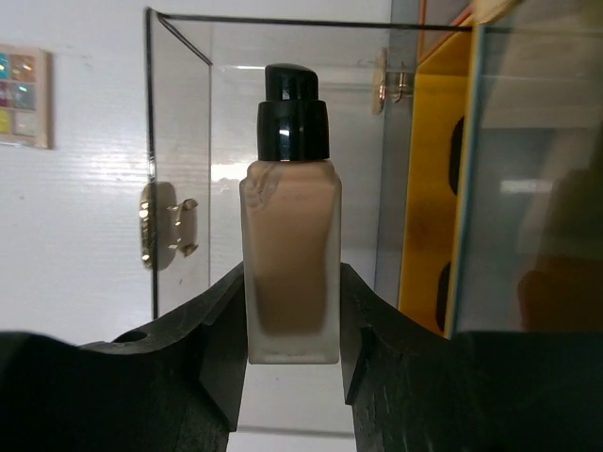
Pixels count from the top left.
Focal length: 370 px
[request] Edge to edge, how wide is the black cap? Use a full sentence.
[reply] Side to side, the width of the black cap is about 0.9 inches.
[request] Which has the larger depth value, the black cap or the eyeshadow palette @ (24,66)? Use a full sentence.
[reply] Out of the black cap and the eyeshadow palette @ (24,66), the one further from the camera is the eyeshadow palette.
